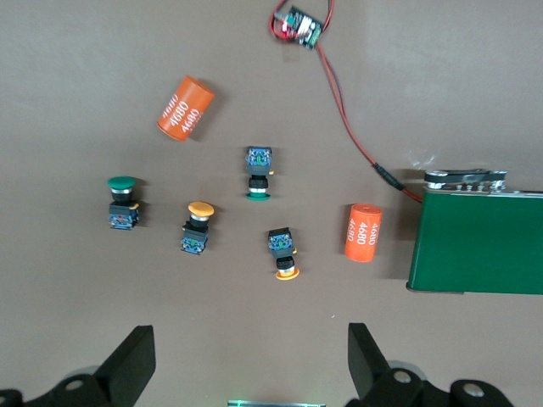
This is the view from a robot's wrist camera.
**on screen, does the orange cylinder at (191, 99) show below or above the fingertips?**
above

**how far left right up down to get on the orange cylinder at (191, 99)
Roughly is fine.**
left: 10 centimeters, up: 18 centimeters

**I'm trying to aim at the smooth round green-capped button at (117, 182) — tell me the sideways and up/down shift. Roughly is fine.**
left: 22 centimeters, up: 7 centimeters

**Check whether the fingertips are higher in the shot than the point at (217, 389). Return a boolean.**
true

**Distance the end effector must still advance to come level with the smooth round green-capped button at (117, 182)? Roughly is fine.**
approx. 33 centimeters

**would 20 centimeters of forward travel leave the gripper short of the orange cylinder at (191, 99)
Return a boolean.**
true

